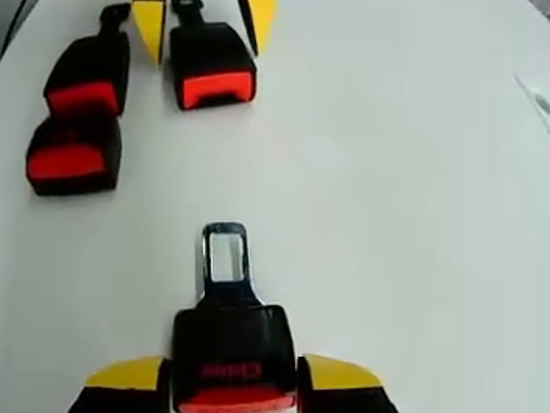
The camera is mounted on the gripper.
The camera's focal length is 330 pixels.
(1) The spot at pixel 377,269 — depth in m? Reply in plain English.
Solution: The scene depth at the spot at pixel 377,269 is 0.171 m.
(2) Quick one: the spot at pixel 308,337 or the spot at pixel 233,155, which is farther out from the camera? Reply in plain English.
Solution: Comparing the spot at pixel 308,337 and the spot at pixel 233,155, the more distant object is the spot at pixel 233,155.
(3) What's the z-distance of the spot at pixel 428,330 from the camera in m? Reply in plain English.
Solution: The camera's distance to the spot at pixel 428,330 comes out to 0.160 m.
